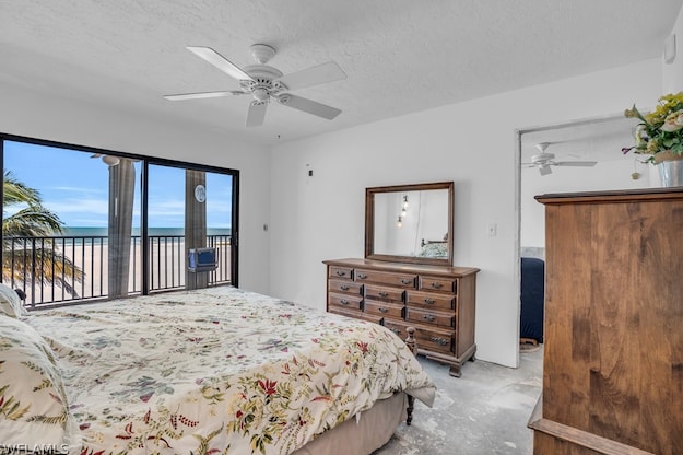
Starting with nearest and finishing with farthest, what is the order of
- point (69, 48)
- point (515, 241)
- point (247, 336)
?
point (247, 336), point (69, 48), point (515, 241)

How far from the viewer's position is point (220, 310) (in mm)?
2325

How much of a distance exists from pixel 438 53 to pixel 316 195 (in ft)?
8.77

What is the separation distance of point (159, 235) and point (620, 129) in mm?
5429

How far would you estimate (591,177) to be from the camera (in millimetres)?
4061

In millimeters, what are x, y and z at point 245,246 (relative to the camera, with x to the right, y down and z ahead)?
(-1418, 282, 5042)

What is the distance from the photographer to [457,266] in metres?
3.42

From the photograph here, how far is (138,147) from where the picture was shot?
155 inches

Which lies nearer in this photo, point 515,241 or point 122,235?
point 515,241

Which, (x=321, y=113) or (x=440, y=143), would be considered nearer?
(x=321, y=113)

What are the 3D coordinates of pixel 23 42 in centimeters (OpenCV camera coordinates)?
(-217, -126, 232)

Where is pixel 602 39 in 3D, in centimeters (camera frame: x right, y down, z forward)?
(172, -124, 225)

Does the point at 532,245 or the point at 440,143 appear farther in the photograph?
the point at 532,245

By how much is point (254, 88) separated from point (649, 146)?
7.01 feet

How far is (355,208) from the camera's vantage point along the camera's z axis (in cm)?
432

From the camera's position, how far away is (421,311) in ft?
10.1

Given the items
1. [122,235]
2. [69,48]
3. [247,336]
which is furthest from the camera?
[122,235]

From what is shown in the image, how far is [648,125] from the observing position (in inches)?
46.4

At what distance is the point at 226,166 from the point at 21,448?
4295mm

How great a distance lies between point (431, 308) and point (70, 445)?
103 inches

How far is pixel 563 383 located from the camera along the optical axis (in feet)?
3.27

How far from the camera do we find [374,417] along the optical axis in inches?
71.5

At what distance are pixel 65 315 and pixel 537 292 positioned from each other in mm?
3935
